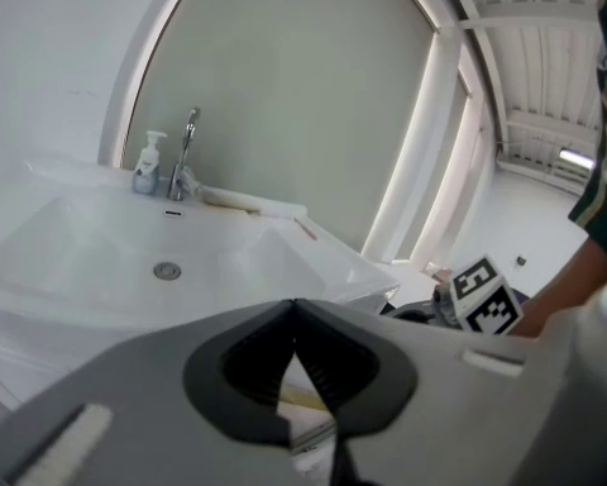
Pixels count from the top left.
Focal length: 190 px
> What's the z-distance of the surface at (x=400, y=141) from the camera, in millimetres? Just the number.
1182
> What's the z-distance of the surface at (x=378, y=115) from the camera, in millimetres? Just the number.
974
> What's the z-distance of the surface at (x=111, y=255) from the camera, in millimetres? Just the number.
347
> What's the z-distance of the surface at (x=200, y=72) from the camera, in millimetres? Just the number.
461
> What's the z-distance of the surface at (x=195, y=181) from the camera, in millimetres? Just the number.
441
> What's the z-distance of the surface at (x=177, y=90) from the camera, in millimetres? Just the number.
457
